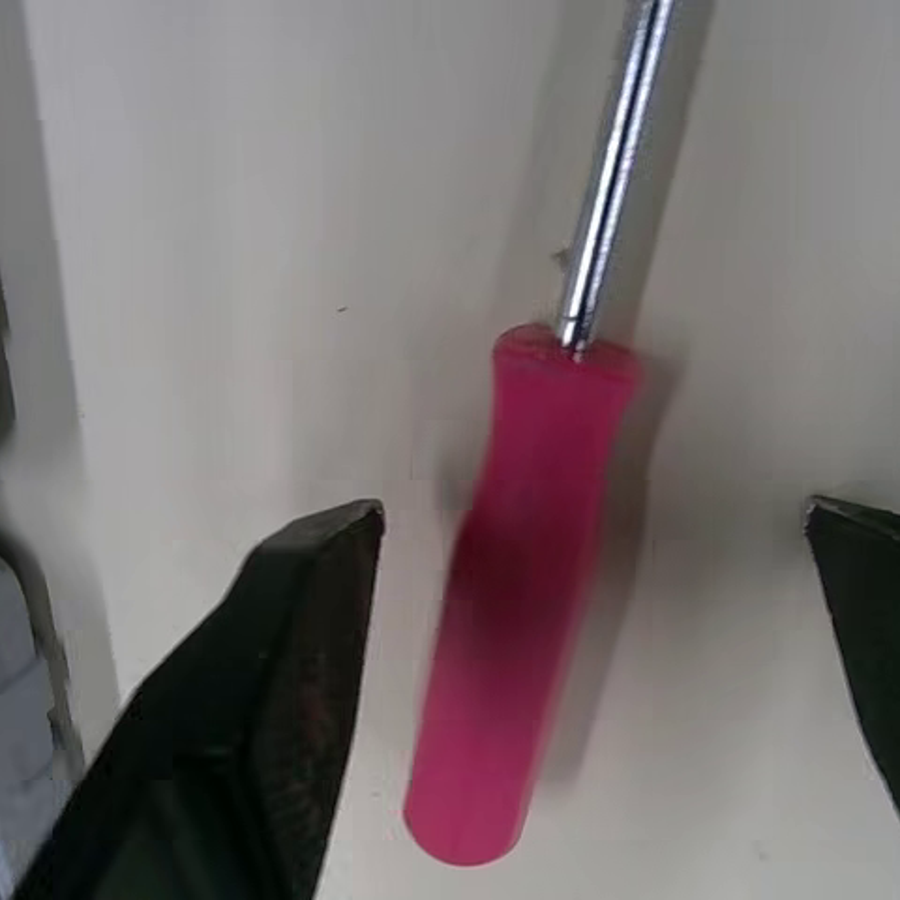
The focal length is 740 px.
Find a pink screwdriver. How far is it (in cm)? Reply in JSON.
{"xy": [522, 567], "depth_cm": 9.6}
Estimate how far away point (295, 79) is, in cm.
9.3
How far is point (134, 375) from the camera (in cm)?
11.5
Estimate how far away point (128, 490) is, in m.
0.124
